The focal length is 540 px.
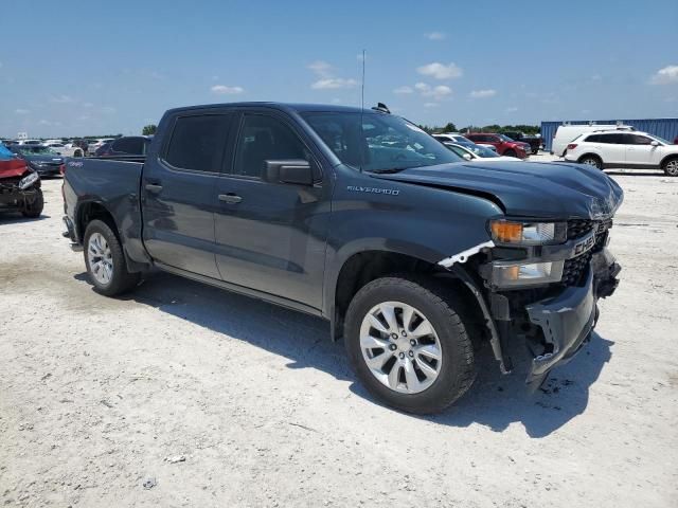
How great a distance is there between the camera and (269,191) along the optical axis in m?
3.90

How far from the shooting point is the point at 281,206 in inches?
151

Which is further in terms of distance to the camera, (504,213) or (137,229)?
(137,229)

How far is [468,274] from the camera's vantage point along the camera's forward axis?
3.05 m

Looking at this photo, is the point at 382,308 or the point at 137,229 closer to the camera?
the point at 382,308

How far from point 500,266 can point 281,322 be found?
99.6 inches

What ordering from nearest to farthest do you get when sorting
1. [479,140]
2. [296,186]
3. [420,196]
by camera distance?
[420,196]
[296,186]
[479,140]

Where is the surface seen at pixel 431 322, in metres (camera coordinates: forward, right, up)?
(3.12, 0.54, -0.40)

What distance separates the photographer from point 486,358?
164 inches

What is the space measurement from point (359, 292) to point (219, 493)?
1420 mm

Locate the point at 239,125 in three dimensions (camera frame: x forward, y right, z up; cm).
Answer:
(427, -78, 102)

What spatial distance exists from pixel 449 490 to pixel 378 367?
0.94 meters

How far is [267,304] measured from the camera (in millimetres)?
5418

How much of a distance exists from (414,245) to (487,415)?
1.19 m

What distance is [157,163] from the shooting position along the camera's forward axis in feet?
16.1

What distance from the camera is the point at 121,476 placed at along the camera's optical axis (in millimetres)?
2756

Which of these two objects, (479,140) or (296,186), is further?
(479,140)

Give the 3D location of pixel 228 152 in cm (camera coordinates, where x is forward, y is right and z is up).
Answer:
(430, -88, 80)

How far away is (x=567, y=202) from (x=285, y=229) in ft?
6.05

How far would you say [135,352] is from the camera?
4281 millimetres

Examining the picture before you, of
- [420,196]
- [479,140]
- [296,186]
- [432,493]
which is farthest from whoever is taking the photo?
[479,140]

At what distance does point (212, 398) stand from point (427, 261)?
167cm

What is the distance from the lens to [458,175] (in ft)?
11.2
